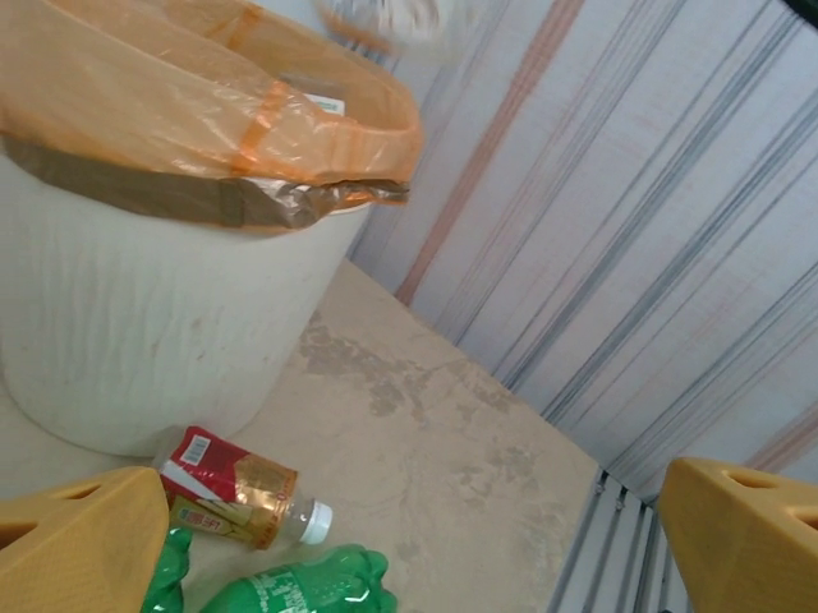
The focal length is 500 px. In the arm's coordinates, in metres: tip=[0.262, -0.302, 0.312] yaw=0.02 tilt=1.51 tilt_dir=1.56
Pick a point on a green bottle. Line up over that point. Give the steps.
Green bottle: at (341, 581)
Where the gripper would land: below the picture
Offset right in the picture ≈ 0.064 m
Offset up in the picture ≈ 0.125 m
Picture right, in the arm's axes = (cos(yaw), sin(yaw)) = (cos(0.02), sin(0.02)) = (1.000, 0.020)
Picture up, in the arm's axes = (-sin(yaw), cos(yaw)) = (-0.020, 1.000)
Move = offset right × picture right + offset up × picture up = 0.064 × (1.000, 0.020) + 0.125 × (-0.020, 1.000) = (0.061, 0.126) m
Target = tip + move = (0.262, -0.302) + (0.061, 0.126) = (0.323, -0.176) m
Distance to move = √(0.061² + 0.126²) = 0.140 m
Lined up already (within 0.02 m)? 0.140 ≥ 0.02, so no
